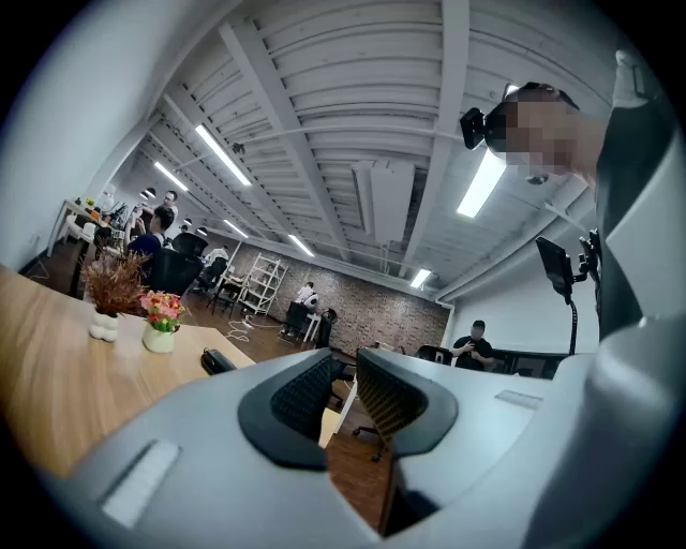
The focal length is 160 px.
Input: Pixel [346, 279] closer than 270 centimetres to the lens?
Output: No.
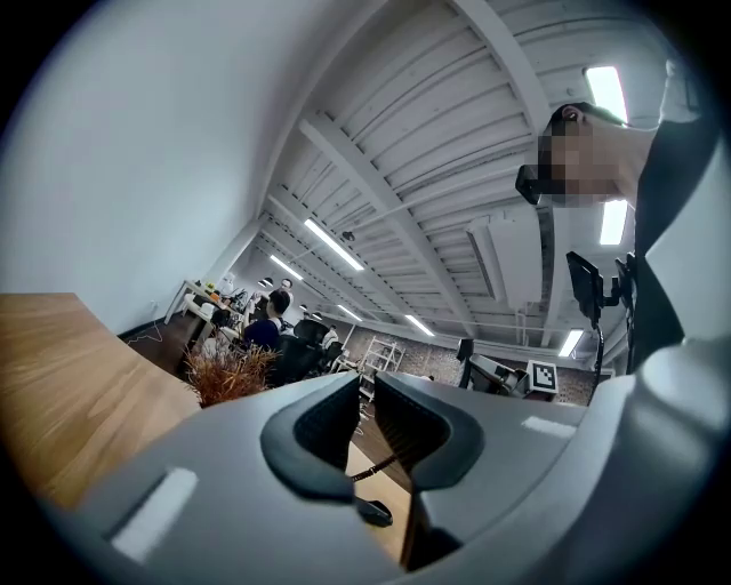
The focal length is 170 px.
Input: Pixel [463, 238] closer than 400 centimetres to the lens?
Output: Yes.
